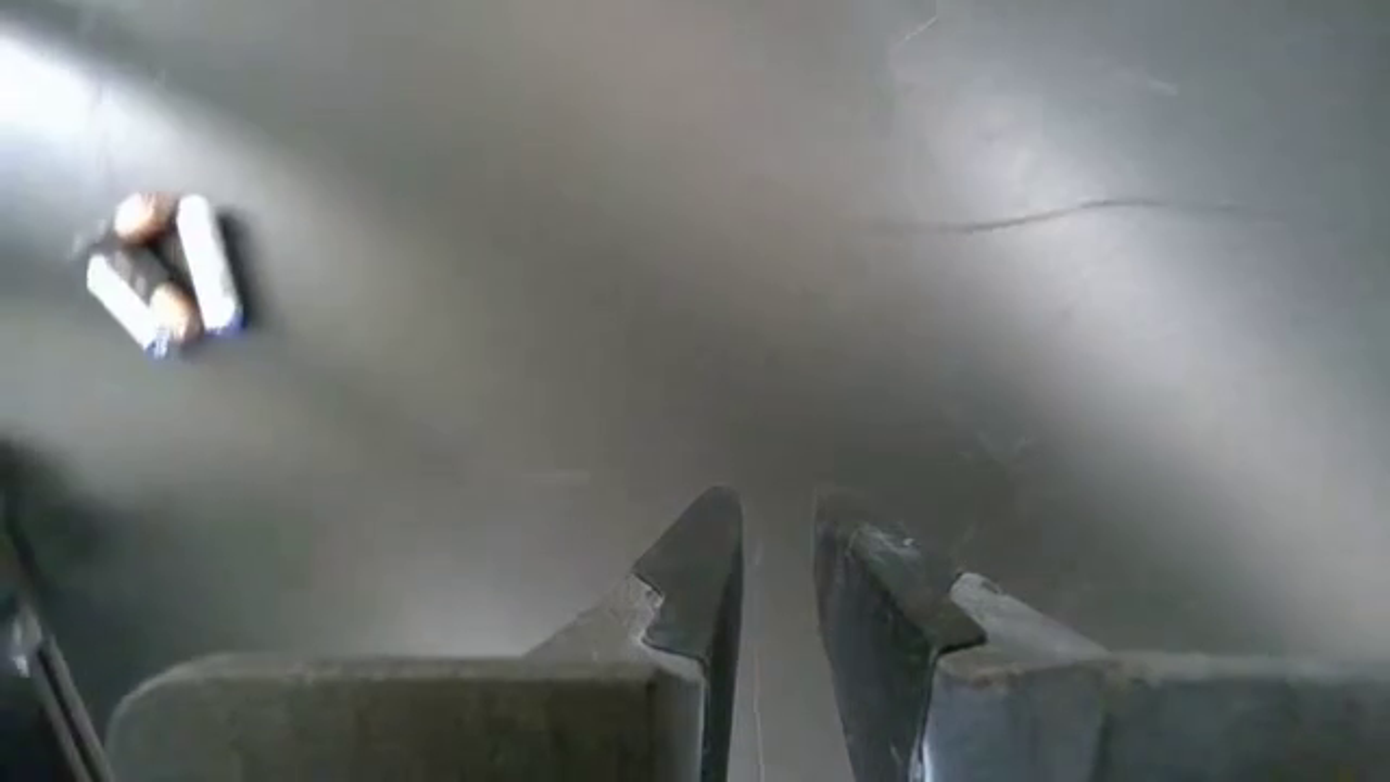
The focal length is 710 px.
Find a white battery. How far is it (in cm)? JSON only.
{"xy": [196, 218], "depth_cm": 23.3}
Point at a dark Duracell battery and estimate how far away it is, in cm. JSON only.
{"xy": [133, 285], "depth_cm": 23.7}
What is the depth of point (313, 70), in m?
0.224
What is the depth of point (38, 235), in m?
0.272
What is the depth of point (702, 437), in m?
0.176
